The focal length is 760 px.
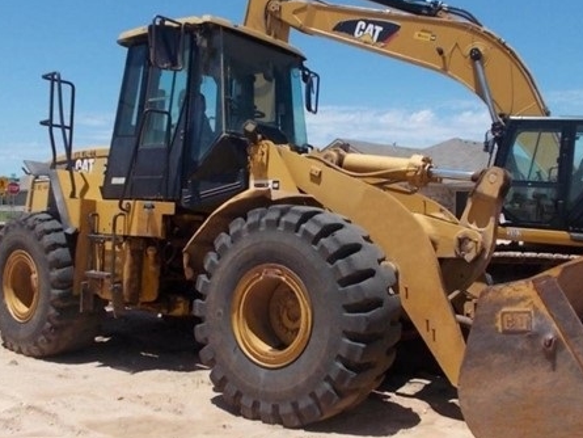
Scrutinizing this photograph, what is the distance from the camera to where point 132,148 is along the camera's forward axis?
6.58 m

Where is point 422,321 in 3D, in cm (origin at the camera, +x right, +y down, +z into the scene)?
(79, 62, 453)

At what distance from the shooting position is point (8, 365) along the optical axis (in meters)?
6.29

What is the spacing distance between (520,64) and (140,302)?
17.9 ft

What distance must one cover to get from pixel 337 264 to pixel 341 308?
0.86 feet

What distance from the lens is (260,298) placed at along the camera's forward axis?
4982mm

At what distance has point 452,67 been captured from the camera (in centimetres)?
892

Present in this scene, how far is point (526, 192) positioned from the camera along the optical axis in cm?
900

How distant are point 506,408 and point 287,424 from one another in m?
1.41

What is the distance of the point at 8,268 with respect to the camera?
7.00m

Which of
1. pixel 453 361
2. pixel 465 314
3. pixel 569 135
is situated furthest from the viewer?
pixel 569 135

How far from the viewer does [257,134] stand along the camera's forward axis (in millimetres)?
5717

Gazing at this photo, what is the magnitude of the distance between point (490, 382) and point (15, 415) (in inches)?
118

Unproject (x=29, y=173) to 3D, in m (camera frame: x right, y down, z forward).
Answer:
(-2.82, -0.49, 8.35)

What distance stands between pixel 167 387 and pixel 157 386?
0.08 metres

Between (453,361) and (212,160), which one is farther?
(212,160)

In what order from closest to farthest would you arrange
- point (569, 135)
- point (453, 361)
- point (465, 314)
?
1. point (453, 361)
2. point (465, 314)
3. point (569, 135)

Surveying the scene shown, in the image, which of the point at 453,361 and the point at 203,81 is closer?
the point at 453,361

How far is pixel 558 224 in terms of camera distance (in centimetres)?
883

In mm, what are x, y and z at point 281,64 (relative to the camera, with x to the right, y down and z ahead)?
(-90, -1355, 6726)

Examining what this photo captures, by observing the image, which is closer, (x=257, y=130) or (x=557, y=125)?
(x=257, y=130)

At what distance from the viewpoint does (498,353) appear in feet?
12.2

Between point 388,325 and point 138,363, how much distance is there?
2.88 meters
